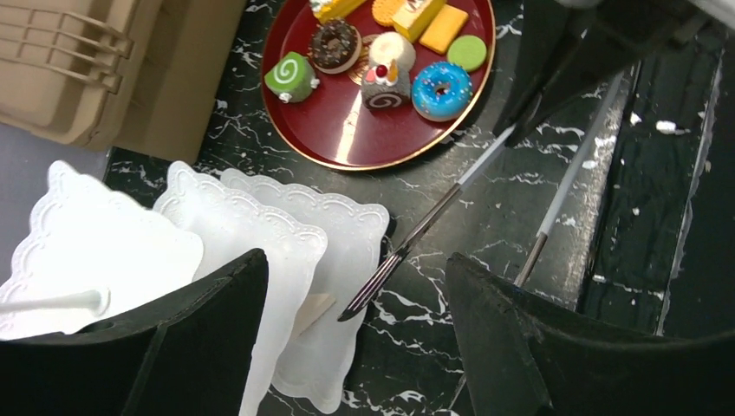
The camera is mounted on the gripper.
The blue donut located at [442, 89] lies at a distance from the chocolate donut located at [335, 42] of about 15.4 centimetres.
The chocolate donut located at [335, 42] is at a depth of 48.2 centimetres.
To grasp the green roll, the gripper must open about 5.8 centimetres.
